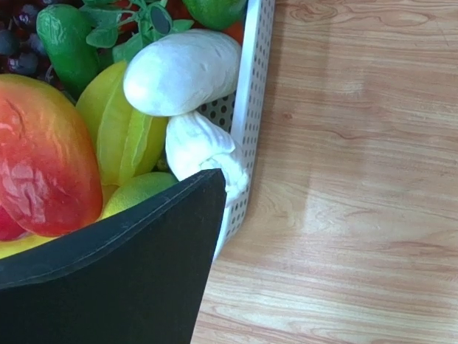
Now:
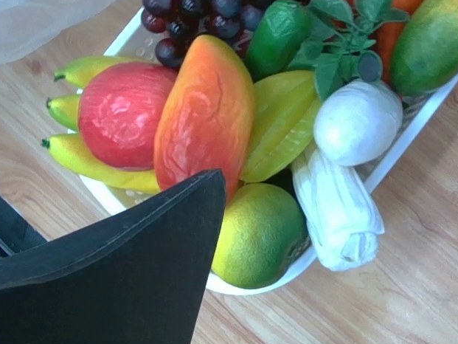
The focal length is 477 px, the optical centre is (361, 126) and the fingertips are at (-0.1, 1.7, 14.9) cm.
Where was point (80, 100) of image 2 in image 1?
out of view
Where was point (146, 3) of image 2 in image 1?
out of view
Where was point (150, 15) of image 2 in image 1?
out of view
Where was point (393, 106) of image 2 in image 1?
[209, 41]
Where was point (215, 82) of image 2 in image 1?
[8, 107]
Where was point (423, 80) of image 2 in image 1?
out of view
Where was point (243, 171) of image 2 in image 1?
[105, 175]
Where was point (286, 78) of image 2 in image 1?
[104, 76]
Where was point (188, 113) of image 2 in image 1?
out of view
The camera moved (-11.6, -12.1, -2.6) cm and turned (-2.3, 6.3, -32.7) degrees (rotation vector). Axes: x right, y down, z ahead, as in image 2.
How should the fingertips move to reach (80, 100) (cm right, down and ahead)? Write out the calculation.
Match in image 1: out of view, so can't triangulate
Depth by eye ≈ 32.4 cm
Right of the camera = (x − centre x) × depth / focal length = (80 − 361) × 32.4 / 477 = -19.1 cm
Down from the camera = (y − centre y) × depth / focal length = (100 − 126) × 32.4 / 477 = -1.8 cm
Offset = (right, down, depth) − fingertips = (-19.1, -1.8, 32.4) − (-0.1, 1.7, 14.9) = (-19.0, -3.5, 17.5) cm
Between the fingers? no
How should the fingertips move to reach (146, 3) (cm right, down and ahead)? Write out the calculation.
Match in image 1: out of view, so can't triangulate
Depth by eye ≈ 31.6 cm
Right of the camera = (x − centre x) × depth / focal length = (146 − 361) × 31.6 / 477 = -14.2 cm
Down from the camera = (y − centre y) × depth / focal length = (3 − 126) × 31.6 / 477 = -8.1 cm
Offset = (right, down, depth) − fingertips = (-14.2, -8.1, 31.6) − (-0.1, 1.7, 14.9) = (-14.1, -9.8, 16.7) cm
Between the fingers? no
